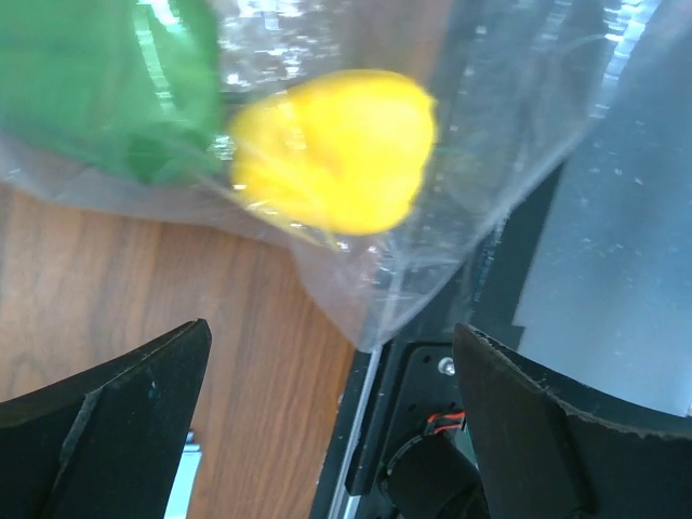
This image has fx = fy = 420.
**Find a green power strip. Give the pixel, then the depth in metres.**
I'd need a view that shows the green power strip, and this one doesn't.

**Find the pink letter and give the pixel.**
This image doesn't seem to have a pink letter in it.

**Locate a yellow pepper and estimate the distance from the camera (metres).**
(336, 151), 0.168 m

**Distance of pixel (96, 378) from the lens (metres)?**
Around 0.091 m.

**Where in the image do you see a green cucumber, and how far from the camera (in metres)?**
I can't see the green cucumber here.

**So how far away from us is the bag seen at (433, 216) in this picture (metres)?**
Around 0.283 m.

